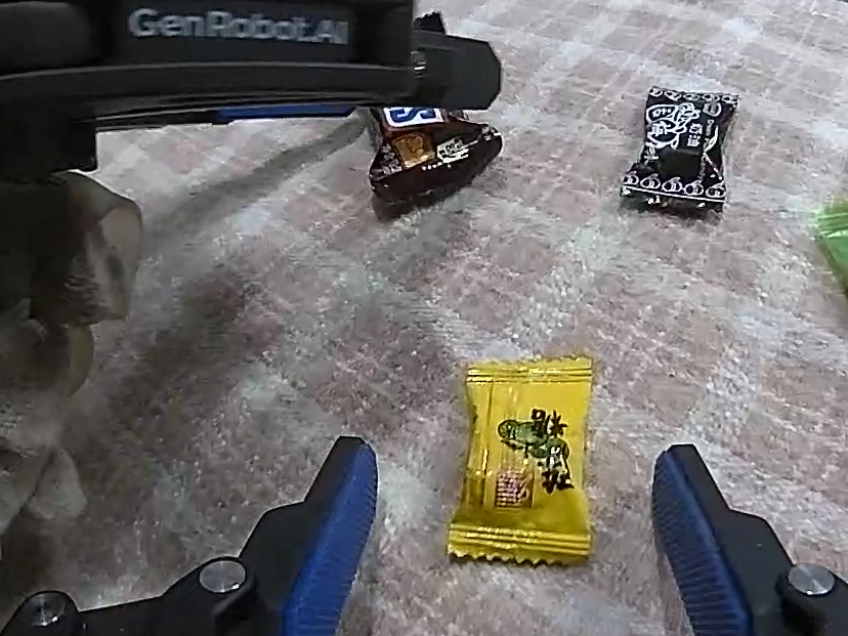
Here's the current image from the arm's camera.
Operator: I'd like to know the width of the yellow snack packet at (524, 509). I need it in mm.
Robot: Around 23 millimetres, I'd say.
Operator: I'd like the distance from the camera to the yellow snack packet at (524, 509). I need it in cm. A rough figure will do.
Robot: Somewhere near 12 centimetres.
